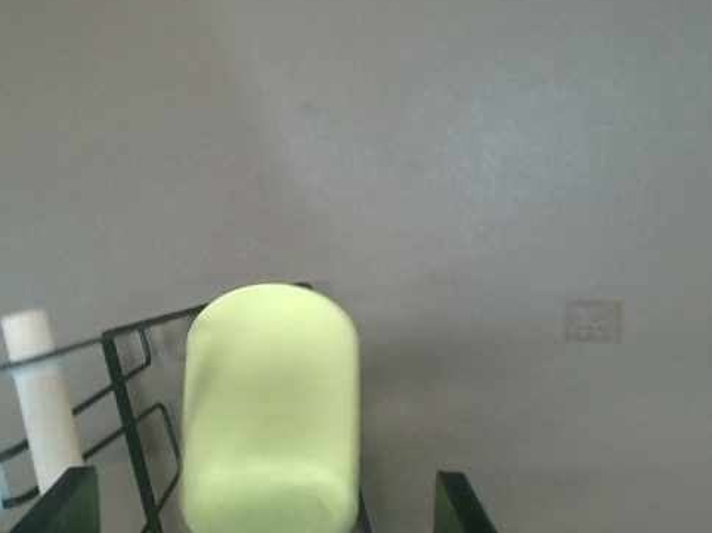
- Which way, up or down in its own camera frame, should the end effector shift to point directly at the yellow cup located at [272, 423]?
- Up
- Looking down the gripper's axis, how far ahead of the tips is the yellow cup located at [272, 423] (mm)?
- Approximately 20 millimetres
